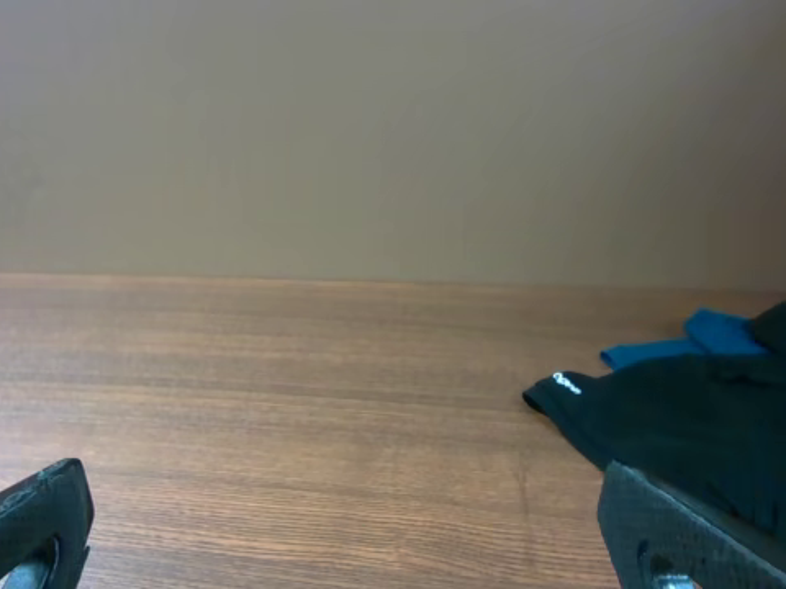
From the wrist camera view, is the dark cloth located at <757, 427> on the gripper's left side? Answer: No.
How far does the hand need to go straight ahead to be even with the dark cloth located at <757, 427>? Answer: 23.3 cm.
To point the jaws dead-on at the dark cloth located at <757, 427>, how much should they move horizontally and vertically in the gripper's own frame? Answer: 28.5 cm right, then 17.3 cm down.
